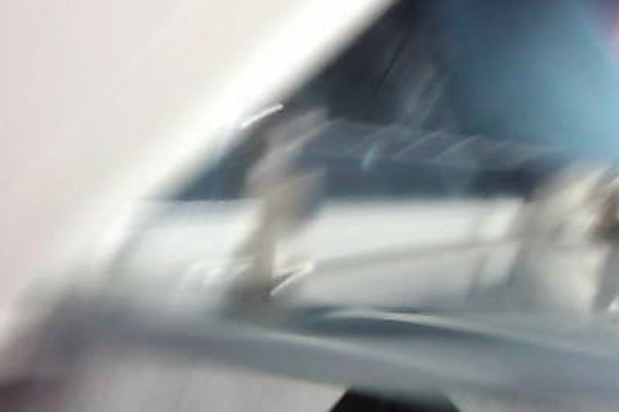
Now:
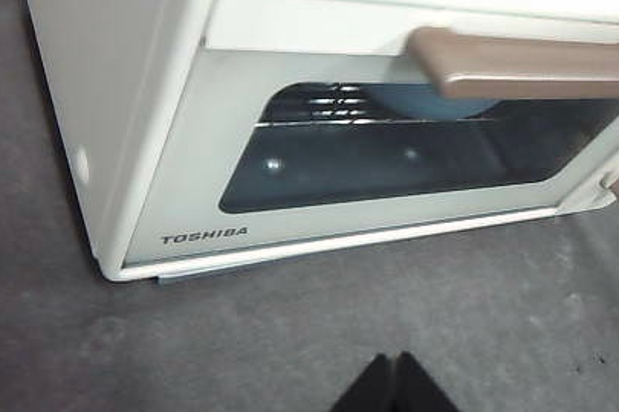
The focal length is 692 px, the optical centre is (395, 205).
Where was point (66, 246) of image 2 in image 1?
out of view
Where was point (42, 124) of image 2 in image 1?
out of view
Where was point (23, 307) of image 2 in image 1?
out of view
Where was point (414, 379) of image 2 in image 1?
on the gripper
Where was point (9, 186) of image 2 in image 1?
out of view
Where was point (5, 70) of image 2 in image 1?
out of view
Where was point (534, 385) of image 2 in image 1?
out of view
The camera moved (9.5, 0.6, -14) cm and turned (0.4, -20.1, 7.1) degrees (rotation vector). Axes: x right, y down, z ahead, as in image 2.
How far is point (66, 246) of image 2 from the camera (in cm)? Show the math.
Match in image 1: out of view, so can't triangulate
Depth ≈ 34.4 cm
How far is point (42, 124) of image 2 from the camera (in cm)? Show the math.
Match in image 1: out of view, so can't triangulate
Depth ≈ 37.9 cm
